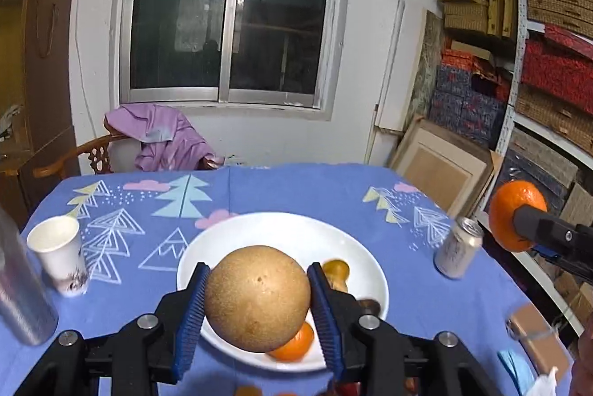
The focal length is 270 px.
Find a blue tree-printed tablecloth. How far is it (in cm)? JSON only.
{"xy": [262, 190], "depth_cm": 54.7}
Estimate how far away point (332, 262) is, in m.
0.329
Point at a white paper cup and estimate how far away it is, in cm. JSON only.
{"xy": [59, 255], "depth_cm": 24.3}
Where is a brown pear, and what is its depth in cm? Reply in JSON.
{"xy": [257, 297], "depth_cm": 10.1}
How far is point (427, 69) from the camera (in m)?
1.287
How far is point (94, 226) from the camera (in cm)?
39.5
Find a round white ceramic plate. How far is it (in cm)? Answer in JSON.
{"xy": [373, 275], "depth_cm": 33.2}
